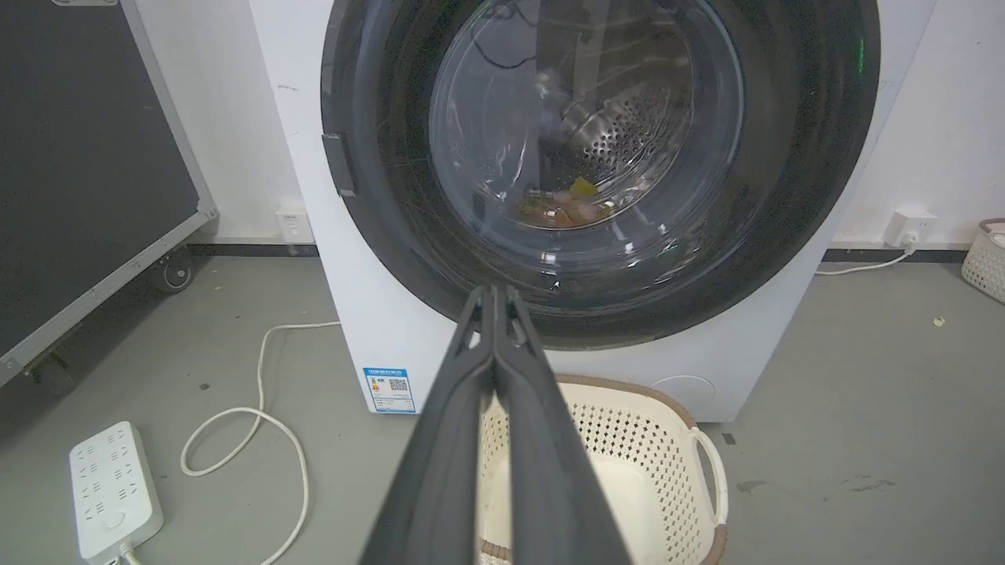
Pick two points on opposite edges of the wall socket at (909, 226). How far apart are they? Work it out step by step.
Actual size ~ 10.7 cm
Edge pixels: (900, 246), (919, 209)
Apparent size = sqrt((919 - 900)**2 + (246 - 209)**2) = 42 px
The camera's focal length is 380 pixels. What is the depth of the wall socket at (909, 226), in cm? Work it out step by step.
Depth = focal length * actual size / apparent size = 380 * 10.7 / 42 = 96.8 cm
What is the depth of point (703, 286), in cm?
42.9
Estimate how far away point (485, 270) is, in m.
0.456
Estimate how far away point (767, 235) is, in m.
0.386
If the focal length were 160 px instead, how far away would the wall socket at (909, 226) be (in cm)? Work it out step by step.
Depth = focal length * actual size / apparent size = 160 * 10.7 / 42 = 40.8 cm
